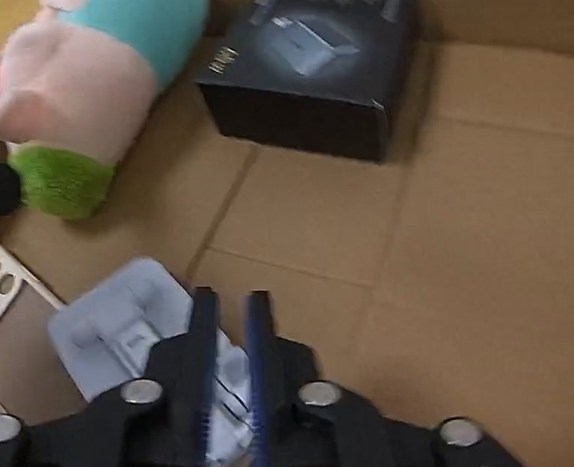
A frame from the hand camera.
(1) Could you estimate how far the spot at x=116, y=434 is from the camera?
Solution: 0.066 metres
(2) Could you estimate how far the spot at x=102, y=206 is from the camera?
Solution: 0.262 metres
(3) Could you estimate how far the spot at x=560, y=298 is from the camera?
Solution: 0.172 metres
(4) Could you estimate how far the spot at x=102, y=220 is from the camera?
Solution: 0.257 metres
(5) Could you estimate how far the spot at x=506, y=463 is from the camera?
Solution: 0.062 metres
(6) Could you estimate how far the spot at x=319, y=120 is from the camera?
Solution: 0.221 metres
